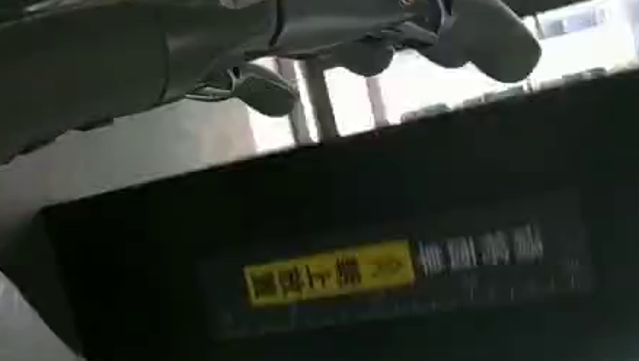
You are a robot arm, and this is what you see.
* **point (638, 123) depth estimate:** 0.246 m.
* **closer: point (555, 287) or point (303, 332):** Point (555, 287).
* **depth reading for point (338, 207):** 0.298 m.
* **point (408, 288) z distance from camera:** 0.288 m.
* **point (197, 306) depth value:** 0.331 m.
